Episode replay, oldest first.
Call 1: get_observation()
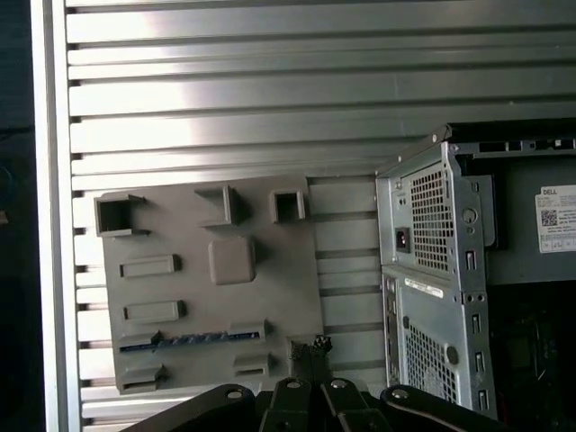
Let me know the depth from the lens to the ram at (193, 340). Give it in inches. ~14 inches
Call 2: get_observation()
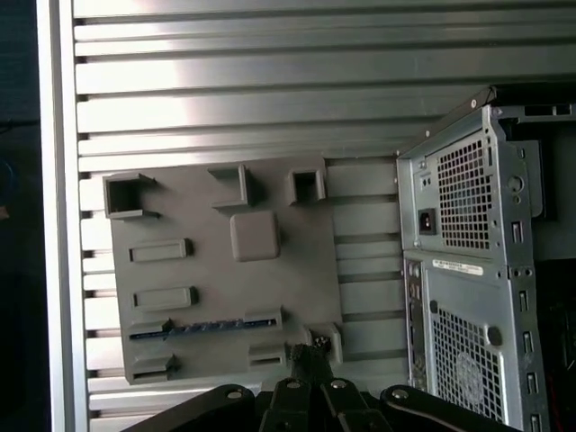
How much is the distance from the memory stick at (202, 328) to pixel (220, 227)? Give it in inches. ~4 inches
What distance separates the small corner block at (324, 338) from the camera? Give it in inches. ~13 inches
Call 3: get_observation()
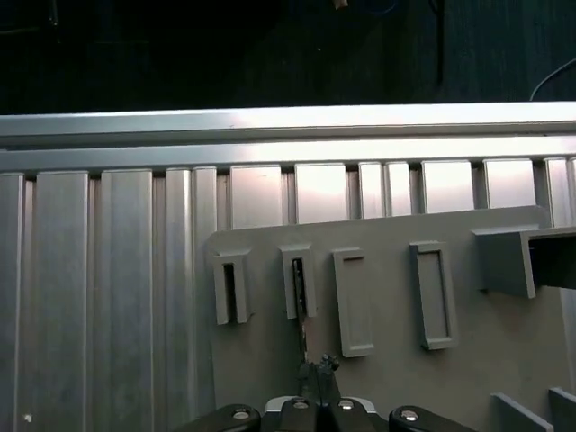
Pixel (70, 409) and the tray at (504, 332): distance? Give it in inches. ~10 inches
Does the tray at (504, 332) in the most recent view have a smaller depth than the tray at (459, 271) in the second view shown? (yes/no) yes
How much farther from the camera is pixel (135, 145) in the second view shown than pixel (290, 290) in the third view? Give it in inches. 7 inches
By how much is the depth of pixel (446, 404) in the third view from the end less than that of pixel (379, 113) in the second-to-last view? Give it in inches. 11 inches
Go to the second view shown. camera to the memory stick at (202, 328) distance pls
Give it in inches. ~13 inches
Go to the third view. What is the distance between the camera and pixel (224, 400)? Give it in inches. ~8 inches
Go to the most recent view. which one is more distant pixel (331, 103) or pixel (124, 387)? pixel (331, 103)
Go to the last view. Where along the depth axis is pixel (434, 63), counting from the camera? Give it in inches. ~42 inches
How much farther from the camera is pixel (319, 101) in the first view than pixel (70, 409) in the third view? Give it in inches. 7 inches
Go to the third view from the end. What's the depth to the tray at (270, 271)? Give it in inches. ~15 inches
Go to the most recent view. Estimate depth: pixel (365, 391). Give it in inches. ~8 inches
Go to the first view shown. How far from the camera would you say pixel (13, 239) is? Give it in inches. ~46 inches
